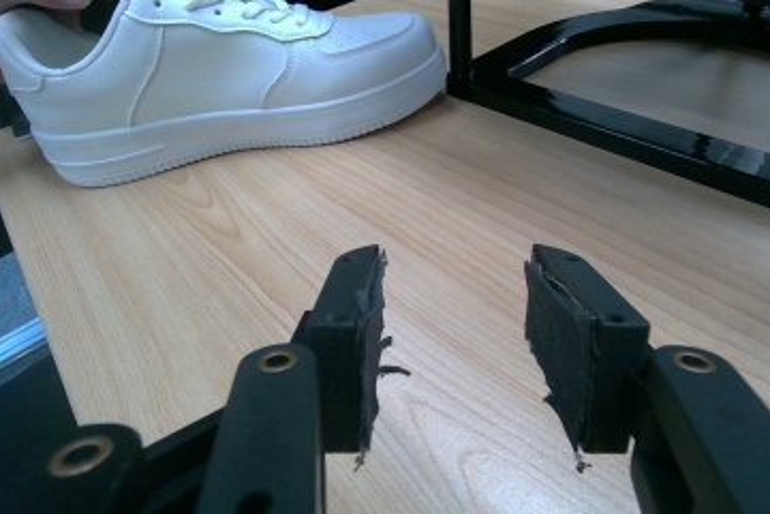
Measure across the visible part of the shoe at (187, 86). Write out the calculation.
True span ≈ 26.6 cm
Edges: (18, 100), (445, 66)
Apparent span = √((445 − 18)² + (100 − 66)²) = 428 px
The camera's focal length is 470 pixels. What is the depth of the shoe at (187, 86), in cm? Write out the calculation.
Distance from the camera = focal length × true span / apparent span = 470 × 26.6 / 428 = 29.2 cm
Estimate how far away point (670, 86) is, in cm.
33.0
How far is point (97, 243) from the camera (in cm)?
26.8
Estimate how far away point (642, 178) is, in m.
0.259
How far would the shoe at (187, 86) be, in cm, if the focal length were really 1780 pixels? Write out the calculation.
Distance from the camera = focal length × true span / apparent span = 1780 × 26.6 / 428 = 110.6 cm
